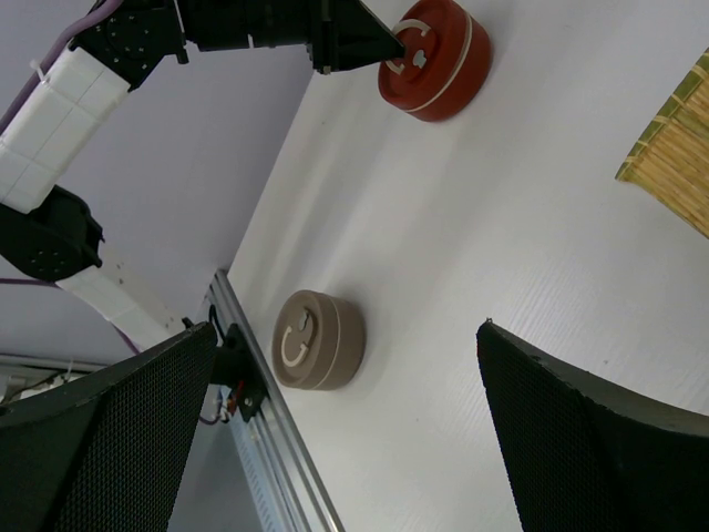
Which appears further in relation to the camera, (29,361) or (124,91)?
(29,361)

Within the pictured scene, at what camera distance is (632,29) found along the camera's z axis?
1.104ft

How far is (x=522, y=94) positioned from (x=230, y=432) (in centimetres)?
65.7

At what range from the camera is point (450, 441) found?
380 millimetres

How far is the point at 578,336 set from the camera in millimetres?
314

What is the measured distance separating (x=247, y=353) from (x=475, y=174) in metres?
0.486

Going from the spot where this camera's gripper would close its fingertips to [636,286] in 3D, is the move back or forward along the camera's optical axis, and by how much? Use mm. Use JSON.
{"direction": "forward", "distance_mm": 142}

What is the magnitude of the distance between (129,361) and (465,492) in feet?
1.091

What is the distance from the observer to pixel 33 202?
0.424 meters

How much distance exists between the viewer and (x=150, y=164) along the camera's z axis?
819 mm

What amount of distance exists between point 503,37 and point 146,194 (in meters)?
0.690

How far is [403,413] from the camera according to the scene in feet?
1.418

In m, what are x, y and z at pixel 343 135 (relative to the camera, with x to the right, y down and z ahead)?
(-0.016, -0.205, 0.664)

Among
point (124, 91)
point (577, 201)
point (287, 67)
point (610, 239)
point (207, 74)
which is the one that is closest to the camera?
point (610, 239)

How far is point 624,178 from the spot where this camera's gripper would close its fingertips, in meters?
0.244

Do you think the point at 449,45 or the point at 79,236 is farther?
the point at 79,236

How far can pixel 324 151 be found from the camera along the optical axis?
703 millimetres

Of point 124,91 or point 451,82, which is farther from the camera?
point 451,82

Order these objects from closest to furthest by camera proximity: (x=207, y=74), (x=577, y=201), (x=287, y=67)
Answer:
(x=577, y=201), (x=207, y=74), (x=287, y=67)

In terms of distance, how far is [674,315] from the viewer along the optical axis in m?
0.270

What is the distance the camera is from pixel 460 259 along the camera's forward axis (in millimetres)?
421

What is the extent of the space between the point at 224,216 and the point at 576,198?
744 millimetres

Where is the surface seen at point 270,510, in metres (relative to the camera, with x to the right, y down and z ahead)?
(-0.111, 0.321, 0.574)

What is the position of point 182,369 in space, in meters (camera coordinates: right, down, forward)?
(-0.047, 0.027, 0.119)

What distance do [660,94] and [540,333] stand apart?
193mm

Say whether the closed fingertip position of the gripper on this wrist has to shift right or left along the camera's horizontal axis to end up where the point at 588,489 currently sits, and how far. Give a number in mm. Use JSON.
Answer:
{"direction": "right", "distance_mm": 47}

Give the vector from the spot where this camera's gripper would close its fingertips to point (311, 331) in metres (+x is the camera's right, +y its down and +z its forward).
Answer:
(-0.044, 0.050, 0.340)
